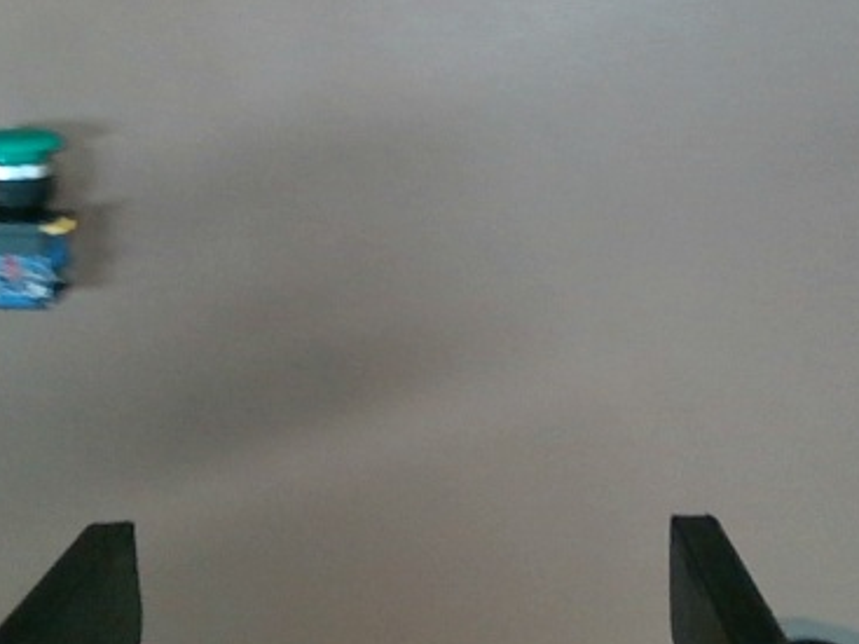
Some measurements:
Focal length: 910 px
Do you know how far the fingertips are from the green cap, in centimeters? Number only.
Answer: 31.2
